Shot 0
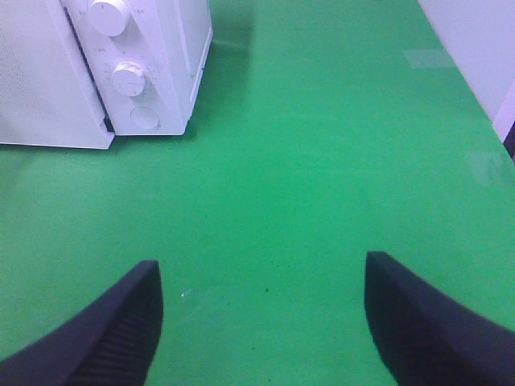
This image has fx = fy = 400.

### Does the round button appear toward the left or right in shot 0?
Left

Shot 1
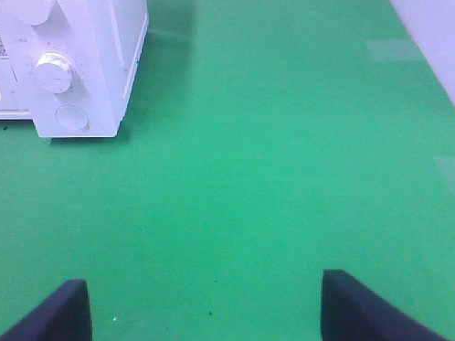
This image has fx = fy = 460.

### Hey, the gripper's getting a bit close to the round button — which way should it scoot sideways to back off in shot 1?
Right

